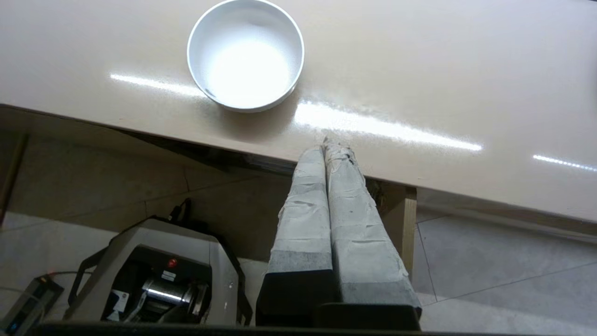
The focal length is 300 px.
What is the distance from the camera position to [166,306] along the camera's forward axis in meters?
1.022

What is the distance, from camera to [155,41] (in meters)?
0.369

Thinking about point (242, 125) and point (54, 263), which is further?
point (54, 263)

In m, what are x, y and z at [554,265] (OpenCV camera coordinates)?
(1.114, 0.422, 1.306)

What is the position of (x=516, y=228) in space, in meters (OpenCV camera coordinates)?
(0.951, 0.262, 1.315)

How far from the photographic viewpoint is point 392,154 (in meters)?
0.367

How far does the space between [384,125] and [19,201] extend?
1593 millimetres

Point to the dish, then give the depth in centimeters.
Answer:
[246, 53], 35.6 centimeters

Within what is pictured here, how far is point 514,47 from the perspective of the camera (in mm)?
391

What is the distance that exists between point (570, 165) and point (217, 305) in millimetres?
989

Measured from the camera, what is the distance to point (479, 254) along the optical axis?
130.0 centimetres

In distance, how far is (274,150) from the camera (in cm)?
36.1

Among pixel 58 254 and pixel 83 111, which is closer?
pixel 83 111

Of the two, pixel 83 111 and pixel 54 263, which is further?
pixel 54 263

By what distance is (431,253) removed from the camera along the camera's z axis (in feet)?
4.248

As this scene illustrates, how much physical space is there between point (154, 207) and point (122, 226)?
0.504 feet

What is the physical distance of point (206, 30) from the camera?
318 millimetres

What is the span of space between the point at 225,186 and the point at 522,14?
1.129m
